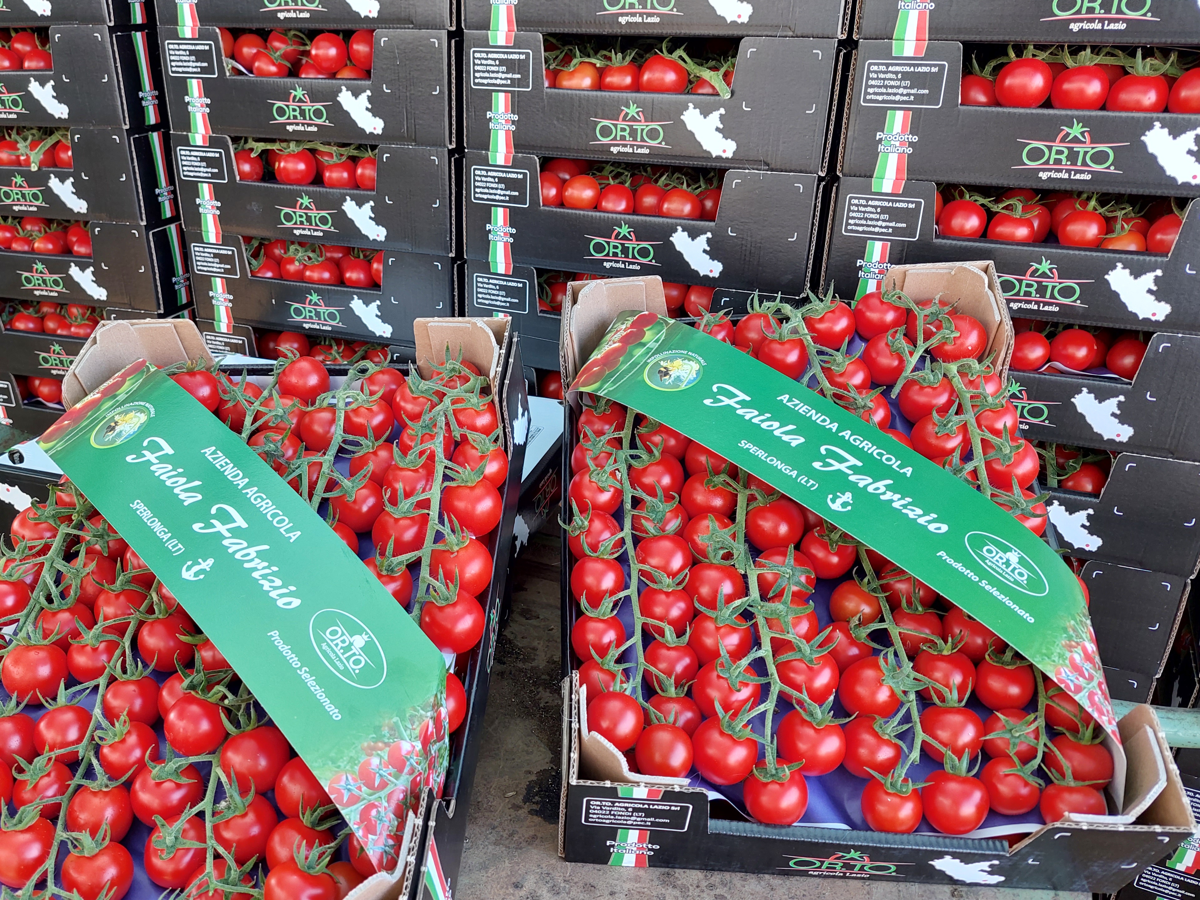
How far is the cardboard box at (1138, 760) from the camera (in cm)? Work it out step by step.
Opposite edges: (561, 816), (1192, 816)
True size ≈ 40.9 cm
Size in the image = 1192 − 561 = 631 px
Focal length ≈ 1000 px
Distance from the camera = focal length × true size / size in the image = 1000 × 40.9 / 631 = 64.8 cm
